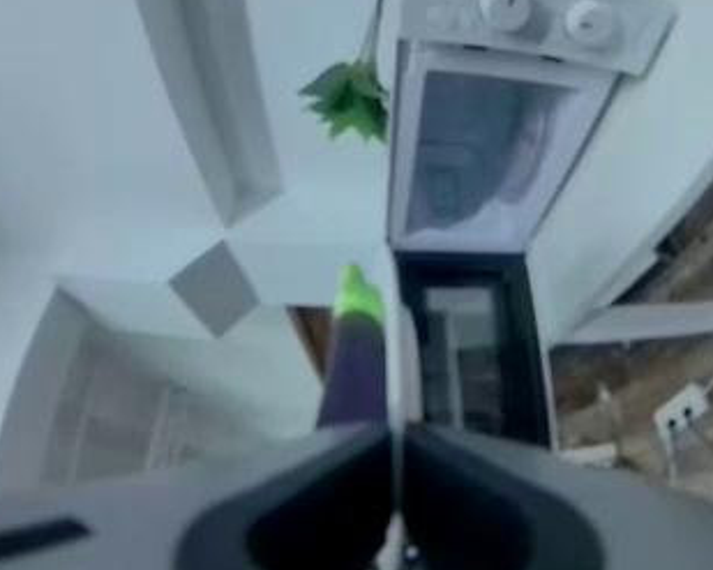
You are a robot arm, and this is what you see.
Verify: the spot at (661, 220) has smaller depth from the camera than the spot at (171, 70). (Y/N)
Y
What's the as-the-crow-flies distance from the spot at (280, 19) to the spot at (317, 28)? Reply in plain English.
83 millimeters
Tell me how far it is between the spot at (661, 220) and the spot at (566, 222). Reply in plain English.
Around 171 millimeters, point to point.
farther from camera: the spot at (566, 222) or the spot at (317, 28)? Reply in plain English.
The spot at (317, 28) is further away.
